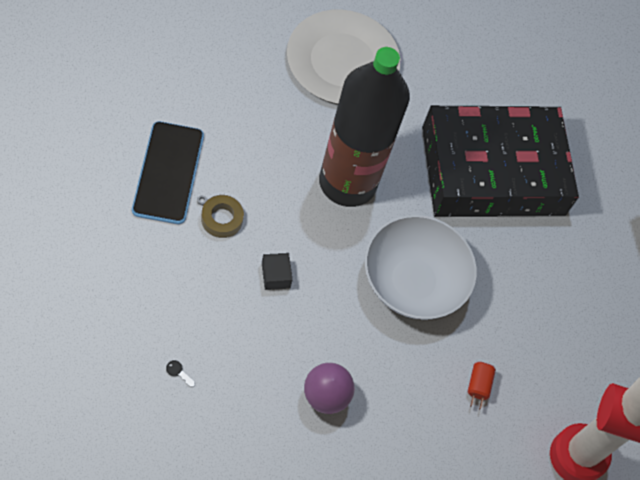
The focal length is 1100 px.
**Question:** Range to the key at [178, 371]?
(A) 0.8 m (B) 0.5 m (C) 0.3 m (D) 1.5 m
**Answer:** D

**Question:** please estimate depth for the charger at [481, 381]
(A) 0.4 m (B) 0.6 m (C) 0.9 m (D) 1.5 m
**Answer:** D

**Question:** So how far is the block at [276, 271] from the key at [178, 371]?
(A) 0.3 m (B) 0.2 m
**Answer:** B

